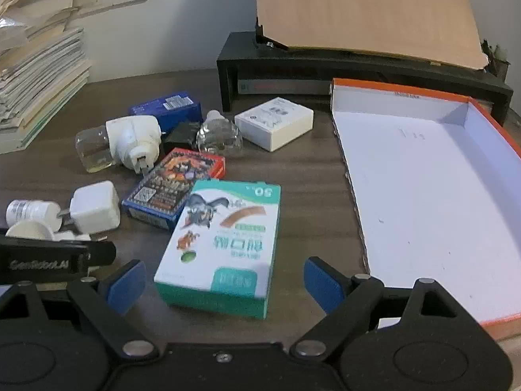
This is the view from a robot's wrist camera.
<question>Does the orange-rimmed white box at pixel (445, 190) appear somewhere other than left of the photo's centre?</question>
<answer>yes</answer>
<question>If this photo were printed as a transparency, would the blue box at pixel (173, 109) appear on the left or right when viewed face-up?</question>
<answer>left</answer>
